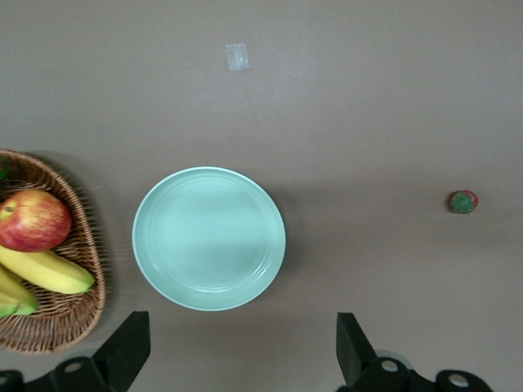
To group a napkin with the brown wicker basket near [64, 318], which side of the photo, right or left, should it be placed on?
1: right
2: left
2

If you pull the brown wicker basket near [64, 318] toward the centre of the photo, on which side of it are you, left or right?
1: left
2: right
2

